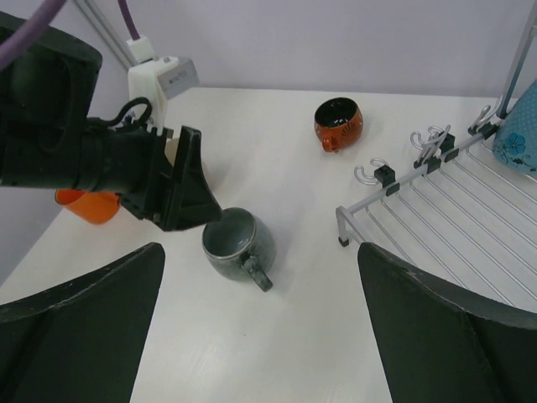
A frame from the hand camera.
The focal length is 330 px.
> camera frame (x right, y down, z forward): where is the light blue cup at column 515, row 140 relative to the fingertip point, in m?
0.302, -0.097, 0.243
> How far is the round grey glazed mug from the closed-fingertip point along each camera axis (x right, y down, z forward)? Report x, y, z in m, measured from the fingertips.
-0.036, 0.039, 0.302
